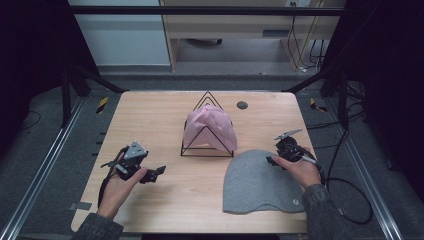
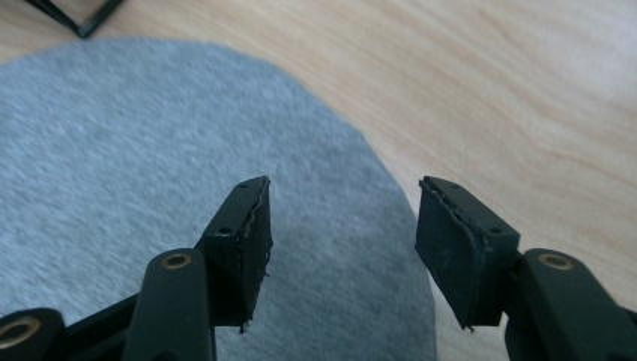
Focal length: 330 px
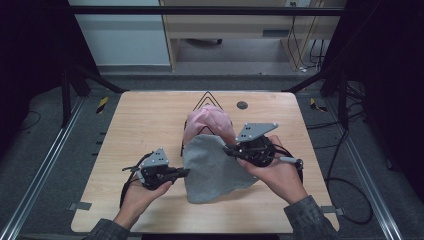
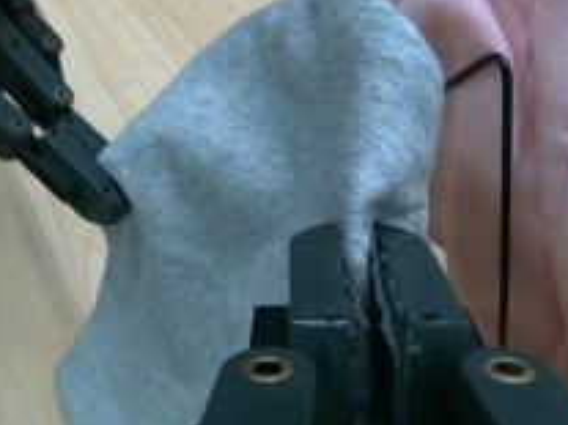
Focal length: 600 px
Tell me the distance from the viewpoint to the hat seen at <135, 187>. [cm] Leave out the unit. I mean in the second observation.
12.5
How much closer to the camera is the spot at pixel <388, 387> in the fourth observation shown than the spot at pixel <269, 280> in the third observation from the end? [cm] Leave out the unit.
3.2
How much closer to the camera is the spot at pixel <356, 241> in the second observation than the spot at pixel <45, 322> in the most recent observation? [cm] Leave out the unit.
20.2
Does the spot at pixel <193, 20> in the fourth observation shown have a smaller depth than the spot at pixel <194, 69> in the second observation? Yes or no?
no
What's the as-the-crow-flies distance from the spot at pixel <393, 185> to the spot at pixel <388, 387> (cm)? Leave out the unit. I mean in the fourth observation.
4.0
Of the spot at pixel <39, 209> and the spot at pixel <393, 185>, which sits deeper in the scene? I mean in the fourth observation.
spot at pixel <39, 209>
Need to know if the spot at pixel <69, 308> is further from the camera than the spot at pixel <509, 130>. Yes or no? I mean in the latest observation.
yes
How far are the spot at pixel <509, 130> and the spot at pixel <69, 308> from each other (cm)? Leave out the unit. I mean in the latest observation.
24.1
